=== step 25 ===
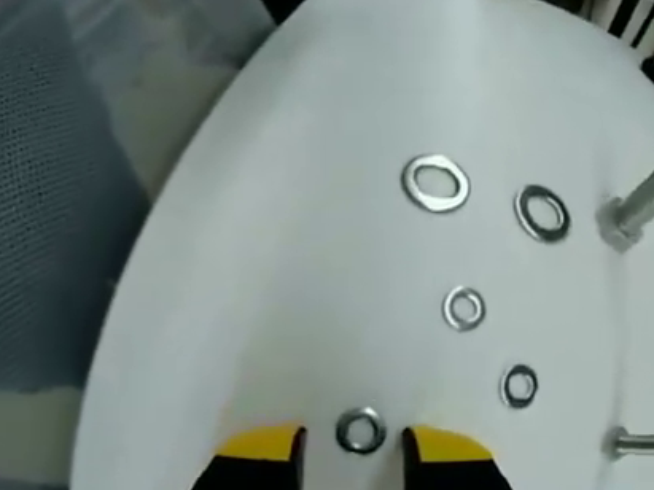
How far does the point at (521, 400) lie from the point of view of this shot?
The camera's distance to the point at (521, 400) comes out to 114 mm.
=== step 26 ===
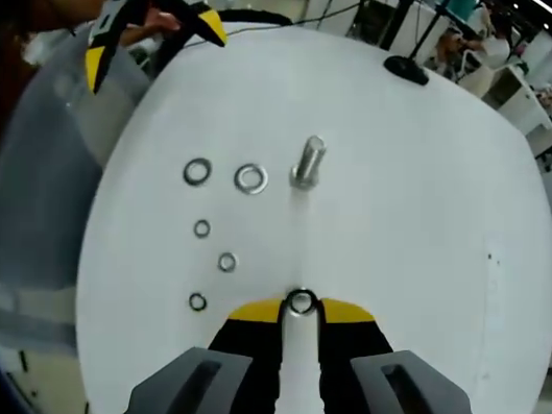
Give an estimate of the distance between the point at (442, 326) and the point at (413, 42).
The point at (442, 326) and the point at (413, 42) are 2220 mm apart.
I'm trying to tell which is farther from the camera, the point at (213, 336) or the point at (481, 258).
Of the pair the point at (213, 336) and the point at (481, 258), the one farther out is the point at (481, 258).
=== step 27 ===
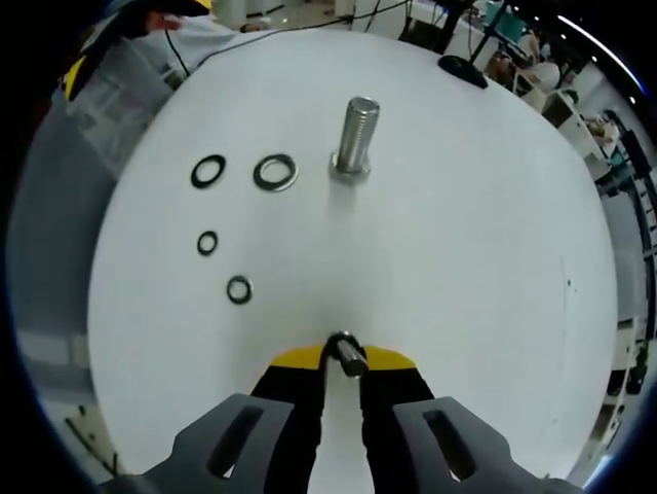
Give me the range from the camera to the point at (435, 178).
The depth of the point at (435, 178) is 171 mm.
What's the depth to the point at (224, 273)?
The camera is separated from the point at (224, 273) by 134 mm.
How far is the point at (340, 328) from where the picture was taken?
The range from the camera to the point at (340, 328) is 132 mm.
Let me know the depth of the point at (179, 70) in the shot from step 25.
Looking through the camera, the point at (179, 70) in the shot from step 25 is about 199 mm away.
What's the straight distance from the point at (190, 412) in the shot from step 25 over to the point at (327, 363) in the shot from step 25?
The vector from the point at (190, 412) in the shot from step 25 to the point at (327, 363) in the shot from step 25 has a length of 63 mm.
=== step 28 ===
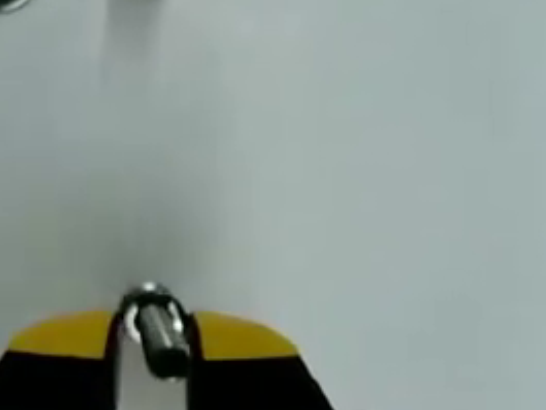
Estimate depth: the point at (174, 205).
From where the picture was taken, the point at (174, 205) is about 143 mm away.
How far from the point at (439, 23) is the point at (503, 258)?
distance from the point at (503, 258) to the point at (439, 23) is roughly 119 mm
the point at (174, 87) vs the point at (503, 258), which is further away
Between the point at (174, 87) and the point at (503, 258), the one lying at greater depth is the point at (503, 258).
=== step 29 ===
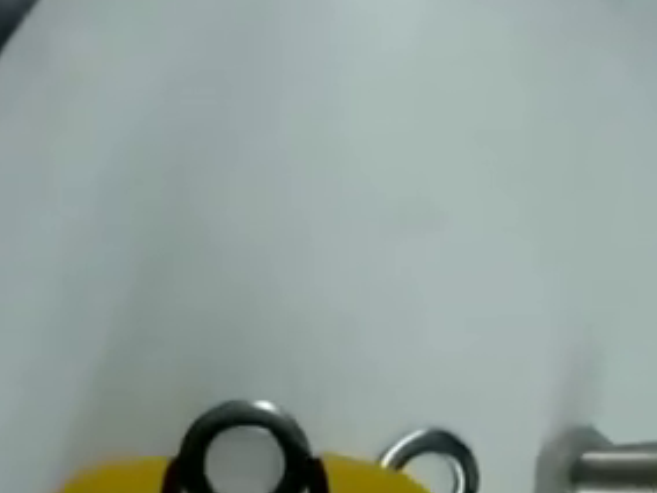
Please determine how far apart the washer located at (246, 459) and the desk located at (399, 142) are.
The segment joining the washer located at (246, 459) and the desk located at (399, 142) has a length of 120 mm.
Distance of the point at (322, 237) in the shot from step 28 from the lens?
The camera depth at the point at (322, 237) in the shot from step 28 is 162 mm.
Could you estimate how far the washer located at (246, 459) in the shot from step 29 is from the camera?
In camera coordinates, the washer located at (246, 459) in the shot from step 29 has a depth of 131 mm.
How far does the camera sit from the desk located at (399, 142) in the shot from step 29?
The distance from the camera to the desk located at (399, 142) in the shot from step 29 is 178 mm.
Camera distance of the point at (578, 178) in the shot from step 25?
The depth of the point at (578, 178) in the shot from step 25 is 163 mm.
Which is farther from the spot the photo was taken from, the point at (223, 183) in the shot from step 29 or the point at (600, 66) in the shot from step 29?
Seen from the camera, of the point at (223, 183) in the shot from step 29 and the point at (600, 66) in the shot from step 29 the further one is the point at (600, 66) in the shot from step 29.
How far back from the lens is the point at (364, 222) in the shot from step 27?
Relative to the camera, the point at (364, 222) in the shot from step 27 sits at a depth of 153 mm.
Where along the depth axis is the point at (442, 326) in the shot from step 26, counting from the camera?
Measured from the camera, the point at (442, 326) in the shot from step 26 is 188 mm away.
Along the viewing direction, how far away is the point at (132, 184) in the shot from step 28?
The z-distance from the camera to the point at (132, 184) in the shot from step 28 is 138 mm.
